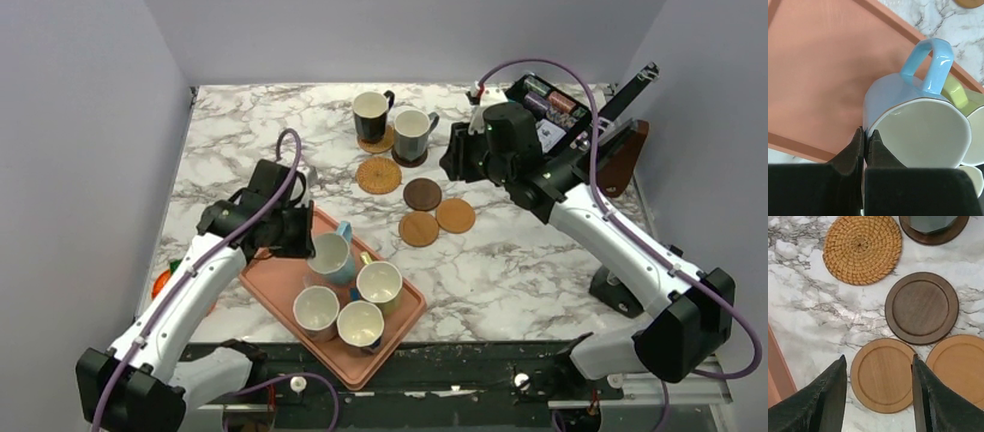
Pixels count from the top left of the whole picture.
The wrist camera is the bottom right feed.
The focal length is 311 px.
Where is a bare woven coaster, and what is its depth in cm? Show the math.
Position in the image: (862, 245)
Edges: (824, 246), (902, 246)
Apparent size = 902 - 824 = 78 px
Real size ≈ 10.7 cm
Distance = focal length · real size / apparent size = 311 · 10.7 / 78 = 42.7 cm
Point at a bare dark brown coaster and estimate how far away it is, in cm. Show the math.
Position in the image: (921, 307)
Edges: (895, 335), (948, 282)
Apparent size = √((948 - 895)² + (335 - 282)²) = 75 px
Real size ≈ 8.9 cm
Distance = focal length · real size / apparent size = 311 · 8.9 / 75 = 36.9 cm
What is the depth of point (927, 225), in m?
0.341
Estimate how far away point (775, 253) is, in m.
0.438
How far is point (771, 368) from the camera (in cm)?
38.1
